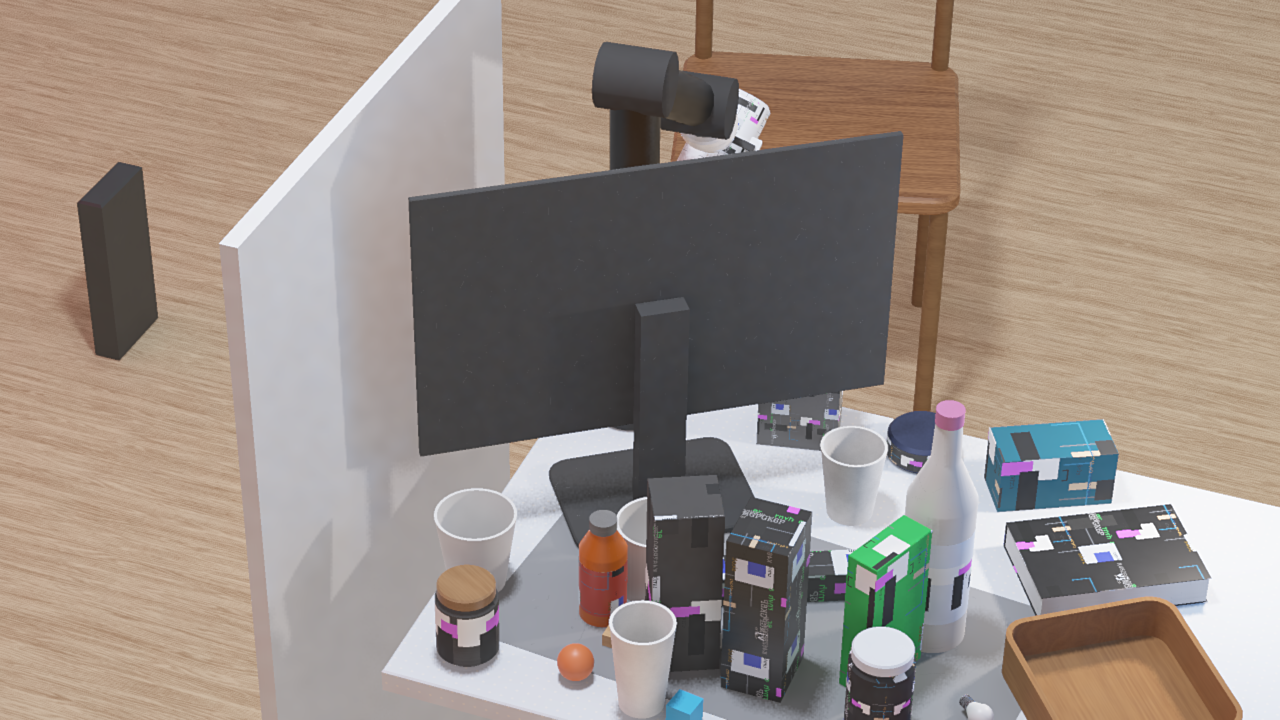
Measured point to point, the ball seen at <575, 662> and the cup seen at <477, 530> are 0.24 m apart.
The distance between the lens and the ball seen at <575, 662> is 2.98 m.
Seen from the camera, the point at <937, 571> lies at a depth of 2.98 m.
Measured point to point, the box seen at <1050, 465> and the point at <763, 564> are 0.49 m apart.
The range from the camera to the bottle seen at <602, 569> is 3.03 m.
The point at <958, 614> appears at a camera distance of 3.03 m.
